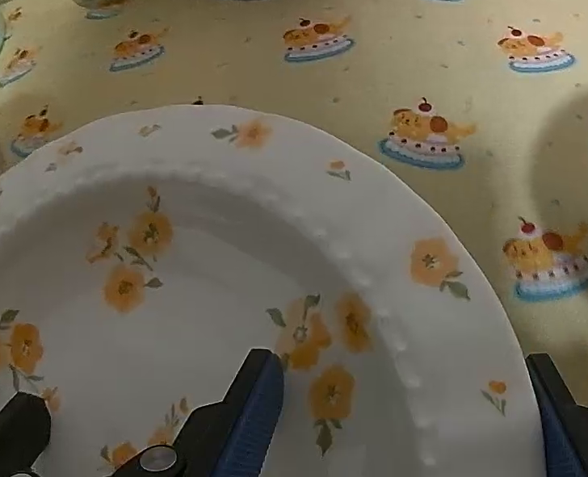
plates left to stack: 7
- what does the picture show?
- A close view of a white floral plate on a yellow printed tablecloth, with black and blue gripper fingers at the bottom.
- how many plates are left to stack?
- 7 plates
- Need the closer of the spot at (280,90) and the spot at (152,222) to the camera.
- the spot at (152,222)
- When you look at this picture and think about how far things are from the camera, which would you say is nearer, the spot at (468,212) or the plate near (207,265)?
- the plate near (207,265)
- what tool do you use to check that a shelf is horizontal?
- a spirit level
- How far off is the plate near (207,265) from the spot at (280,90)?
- about 12.9 cm
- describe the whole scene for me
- A white plate with orange flowers and green leaves sits on a yellowish patterned tablecloth. Dark gripper fingers with blue inner surfaces reach in from the bottom edge, over and beside the plate. The cloth is printed with repeated cartoon animals on blue-and-white dishes, each topped with what looks like a cherry.
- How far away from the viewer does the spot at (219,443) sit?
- about 8.6 cm
